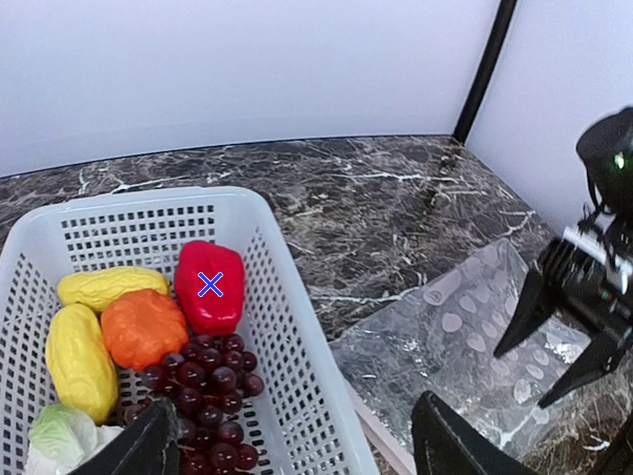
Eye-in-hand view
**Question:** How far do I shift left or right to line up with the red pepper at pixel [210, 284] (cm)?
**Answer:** 7.5 cm to the left, roughly.

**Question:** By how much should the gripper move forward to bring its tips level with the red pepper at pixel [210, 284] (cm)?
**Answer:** About 21.0 cm, forward only.

